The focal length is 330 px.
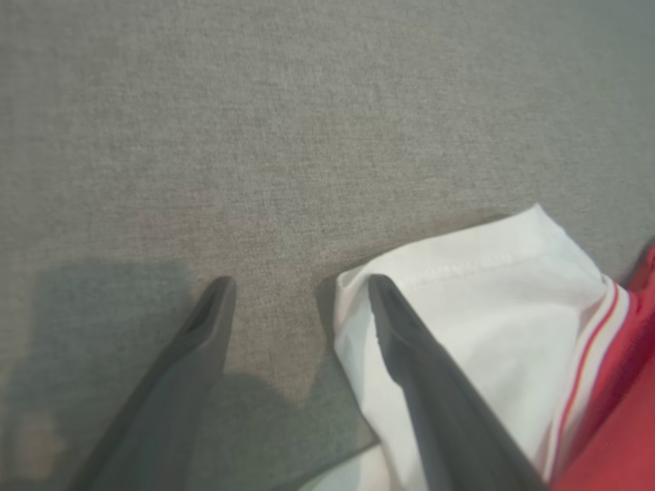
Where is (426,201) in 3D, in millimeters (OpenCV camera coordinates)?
(40, -18, 140)

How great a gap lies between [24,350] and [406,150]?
14.0 cm

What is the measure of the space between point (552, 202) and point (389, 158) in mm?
109

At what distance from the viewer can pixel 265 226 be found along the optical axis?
0.346ft

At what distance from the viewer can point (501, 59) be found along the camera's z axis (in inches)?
7.79

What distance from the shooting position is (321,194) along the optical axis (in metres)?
0.12

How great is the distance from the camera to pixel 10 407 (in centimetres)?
6.8

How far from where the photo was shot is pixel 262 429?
0.09m

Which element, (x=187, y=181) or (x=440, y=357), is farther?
(x=187, y=181)

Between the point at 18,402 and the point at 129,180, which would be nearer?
the point at 18,402

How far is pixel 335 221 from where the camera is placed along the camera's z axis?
11.8 cm

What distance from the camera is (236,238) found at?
3.95 inches

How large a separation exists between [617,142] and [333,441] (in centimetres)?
28.8

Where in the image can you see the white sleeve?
(485, 306)

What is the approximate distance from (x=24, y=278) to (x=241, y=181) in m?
0.06

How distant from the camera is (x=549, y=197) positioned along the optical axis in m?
0.18

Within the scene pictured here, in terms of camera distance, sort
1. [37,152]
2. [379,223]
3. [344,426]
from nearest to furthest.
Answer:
[37,152], [344,426], [379,223]

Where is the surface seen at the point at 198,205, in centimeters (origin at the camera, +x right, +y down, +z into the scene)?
(-3.8, -1.2, 9.8)
